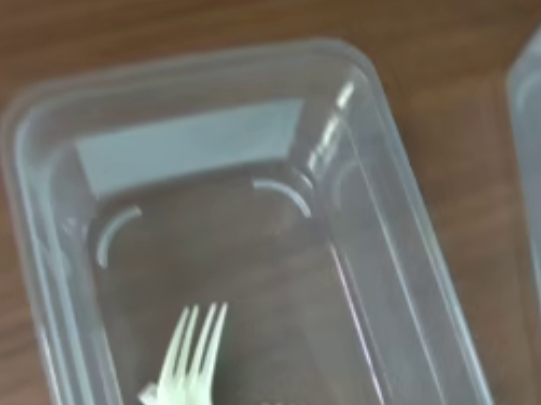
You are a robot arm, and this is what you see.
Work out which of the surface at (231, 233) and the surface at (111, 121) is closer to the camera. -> surface at (111, 121)
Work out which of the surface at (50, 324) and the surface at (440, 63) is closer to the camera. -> surface at (50, 324)
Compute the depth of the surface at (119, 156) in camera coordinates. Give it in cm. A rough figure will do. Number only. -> 29
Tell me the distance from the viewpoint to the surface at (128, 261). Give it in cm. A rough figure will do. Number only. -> 33
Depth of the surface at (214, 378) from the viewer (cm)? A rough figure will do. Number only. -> 32
